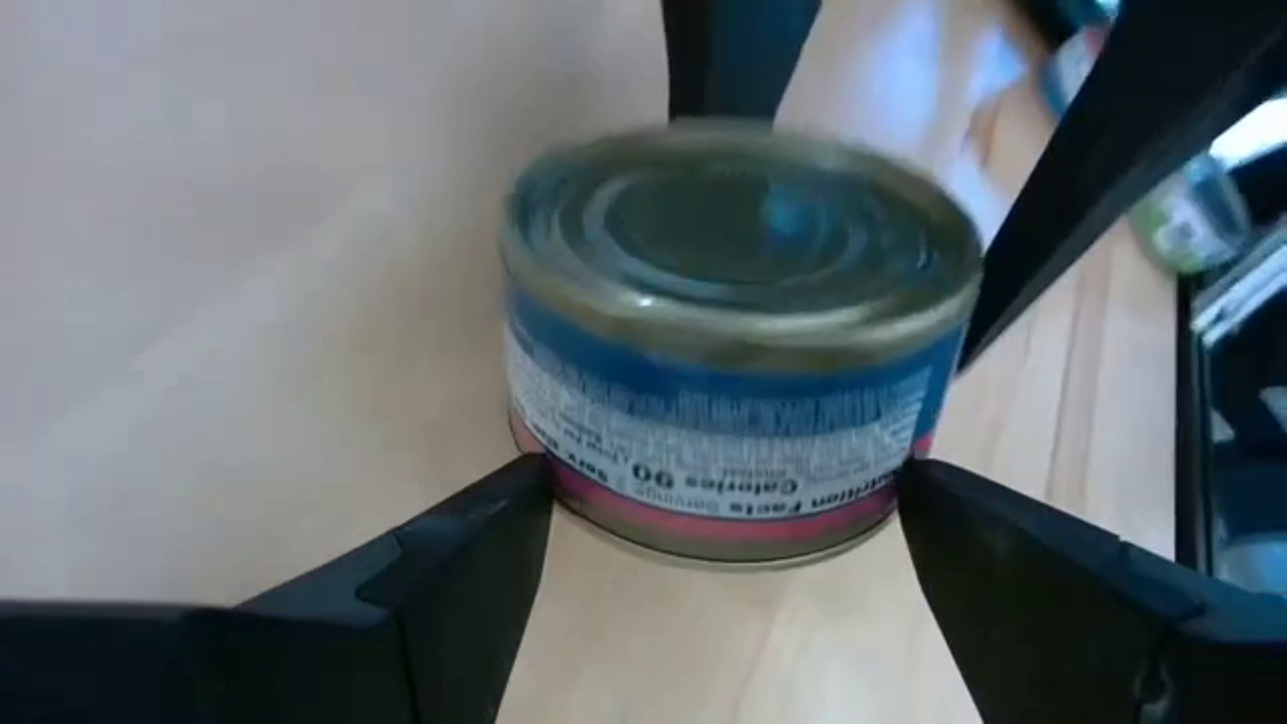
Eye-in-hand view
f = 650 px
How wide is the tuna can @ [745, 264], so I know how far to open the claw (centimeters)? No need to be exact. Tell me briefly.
The physical width of the tuna can @ [745, 264] comes out to 6 cm.
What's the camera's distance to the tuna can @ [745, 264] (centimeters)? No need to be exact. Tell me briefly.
In this image, the depth of the tuna can @ [745, 264] is roughly 9 cm.
